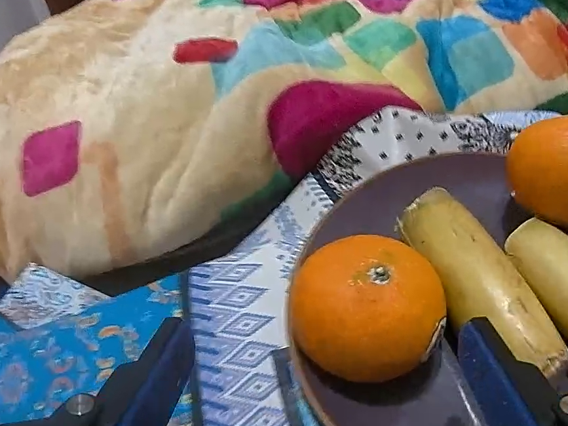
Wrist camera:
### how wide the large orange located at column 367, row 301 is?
Maybe 6.0cm.

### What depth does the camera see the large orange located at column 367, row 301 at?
14.3cm.

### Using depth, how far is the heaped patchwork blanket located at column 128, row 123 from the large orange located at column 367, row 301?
My estimate is 35.9cm.

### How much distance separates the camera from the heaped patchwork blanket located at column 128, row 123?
Around 38.7cm.

